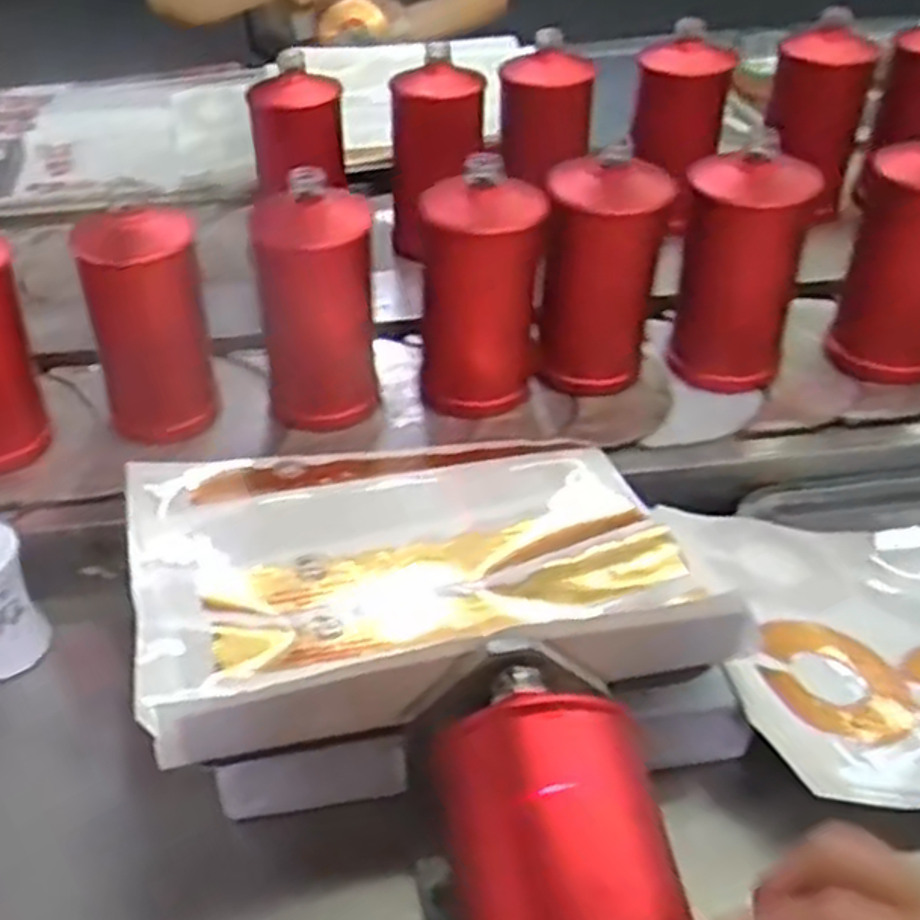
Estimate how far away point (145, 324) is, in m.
0.706
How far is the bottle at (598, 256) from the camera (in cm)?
77.5
